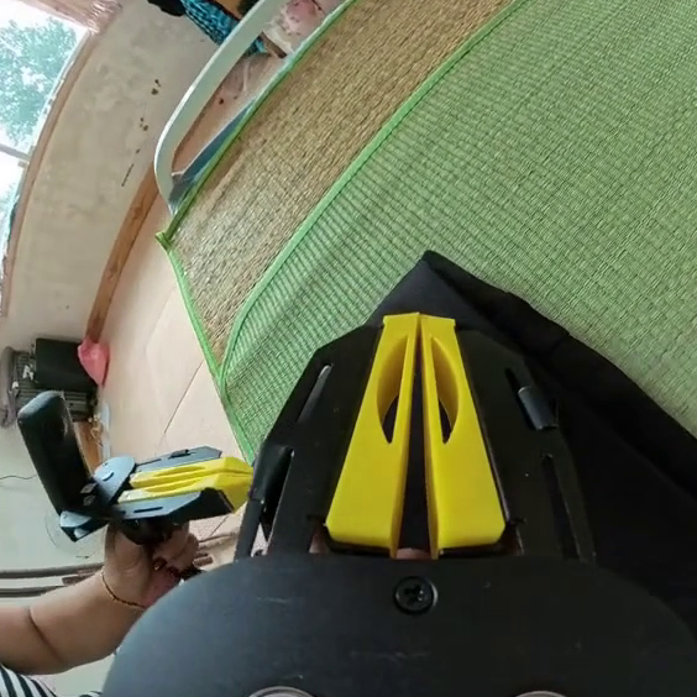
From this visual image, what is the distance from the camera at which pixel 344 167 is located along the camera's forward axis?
311 mm

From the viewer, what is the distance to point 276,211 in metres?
0.362

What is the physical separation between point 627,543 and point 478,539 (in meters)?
0.170

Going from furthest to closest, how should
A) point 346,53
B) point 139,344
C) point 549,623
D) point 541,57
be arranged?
point 139,344 > point 346,53 > point 541,57 > point 549,623

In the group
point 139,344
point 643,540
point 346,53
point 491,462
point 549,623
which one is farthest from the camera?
point 139,344

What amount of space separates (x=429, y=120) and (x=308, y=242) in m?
0.157

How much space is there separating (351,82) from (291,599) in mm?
435

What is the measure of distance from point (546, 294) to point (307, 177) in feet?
0.882

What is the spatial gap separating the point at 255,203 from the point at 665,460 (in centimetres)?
44.8

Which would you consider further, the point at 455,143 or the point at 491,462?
the point at 455,143

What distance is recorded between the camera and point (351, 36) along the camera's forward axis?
0.338m

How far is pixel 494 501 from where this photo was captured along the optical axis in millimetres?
62

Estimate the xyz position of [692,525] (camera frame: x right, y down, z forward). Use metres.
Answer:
(0.183, 0.105, 0.115)

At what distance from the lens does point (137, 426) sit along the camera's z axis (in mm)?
2079

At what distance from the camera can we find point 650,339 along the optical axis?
150 mm

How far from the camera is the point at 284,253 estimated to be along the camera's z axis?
339mm

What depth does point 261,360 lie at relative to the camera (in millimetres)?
337

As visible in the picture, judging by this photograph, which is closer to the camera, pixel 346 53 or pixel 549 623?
pixel 549 623

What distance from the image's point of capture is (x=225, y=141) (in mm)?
454

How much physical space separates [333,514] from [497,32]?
1.252 ft

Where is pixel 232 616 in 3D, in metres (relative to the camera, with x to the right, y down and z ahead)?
(-0.020, 0.042, 0.046)

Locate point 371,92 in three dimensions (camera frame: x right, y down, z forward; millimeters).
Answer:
(13, -265, 304)

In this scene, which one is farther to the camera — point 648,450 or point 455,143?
point 455,143
